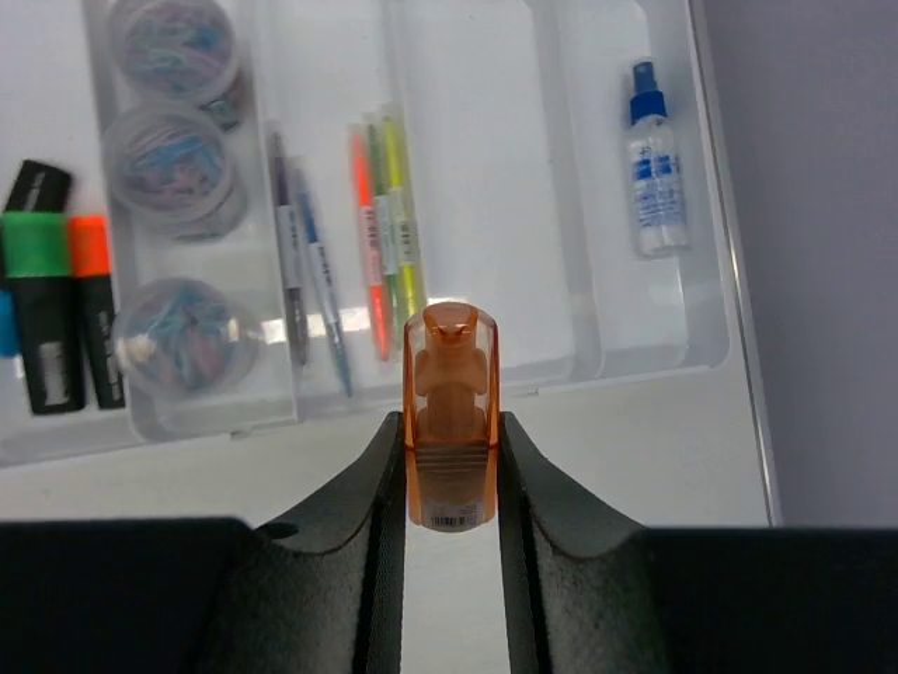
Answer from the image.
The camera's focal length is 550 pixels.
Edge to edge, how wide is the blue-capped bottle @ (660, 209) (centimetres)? 3 cm.
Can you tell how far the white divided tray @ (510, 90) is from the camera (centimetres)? 37 cm.
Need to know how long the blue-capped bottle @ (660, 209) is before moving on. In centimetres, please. 13 cm.
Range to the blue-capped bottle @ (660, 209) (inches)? 15 in.
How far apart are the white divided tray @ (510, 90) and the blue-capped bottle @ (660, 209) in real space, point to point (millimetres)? 128 mm.
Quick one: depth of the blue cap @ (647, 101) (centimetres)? 37 cm.
